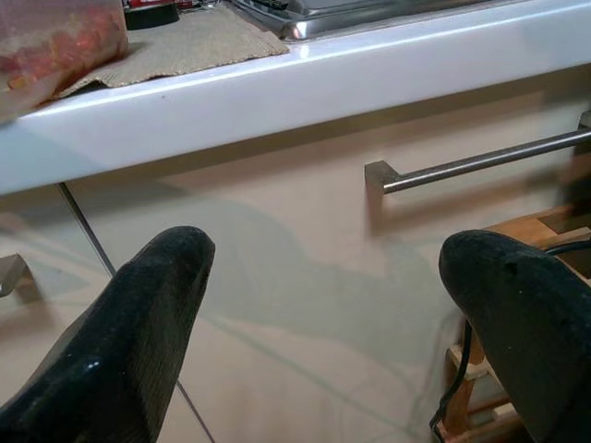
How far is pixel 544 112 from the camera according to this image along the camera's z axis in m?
0.265

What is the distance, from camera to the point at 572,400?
0.061 m

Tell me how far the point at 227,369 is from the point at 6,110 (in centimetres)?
26.6

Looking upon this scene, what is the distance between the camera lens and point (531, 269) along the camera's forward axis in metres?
0.071

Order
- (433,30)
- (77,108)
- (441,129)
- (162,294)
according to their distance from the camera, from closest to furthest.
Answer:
1. (162,294)
2. (77,108)
3. (433,30)
4. (441,129)

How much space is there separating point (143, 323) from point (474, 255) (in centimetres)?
7.2

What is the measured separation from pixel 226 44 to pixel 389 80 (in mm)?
113

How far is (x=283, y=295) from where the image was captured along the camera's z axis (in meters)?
0.307

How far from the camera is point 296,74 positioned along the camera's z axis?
20.2 cm

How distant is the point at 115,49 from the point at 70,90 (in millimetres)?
78

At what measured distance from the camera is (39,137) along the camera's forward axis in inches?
7.18

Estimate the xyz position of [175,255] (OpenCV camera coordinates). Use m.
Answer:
(-0.026, 0.008, 0.081)

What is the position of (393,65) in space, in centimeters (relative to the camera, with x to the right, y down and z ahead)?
(5.6, -8.6, 21.1)

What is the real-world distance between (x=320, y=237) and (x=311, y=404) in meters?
0.243

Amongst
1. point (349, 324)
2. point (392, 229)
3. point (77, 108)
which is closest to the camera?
point (77, 108)

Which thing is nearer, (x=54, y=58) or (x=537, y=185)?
(x=54, y=58)

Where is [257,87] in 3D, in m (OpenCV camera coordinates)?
(-0.021, -0.069, 0.199)

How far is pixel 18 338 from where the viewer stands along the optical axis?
263mm

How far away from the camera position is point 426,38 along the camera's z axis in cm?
20.9

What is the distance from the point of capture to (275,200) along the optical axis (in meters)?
0.252

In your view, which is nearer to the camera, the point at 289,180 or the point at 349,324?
the point at 289,180

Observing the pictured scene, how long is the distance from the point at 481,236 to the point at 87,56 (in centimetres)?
24.3

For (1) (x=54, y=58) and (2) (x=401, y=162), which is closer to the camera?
(1) (x=54, y=58)
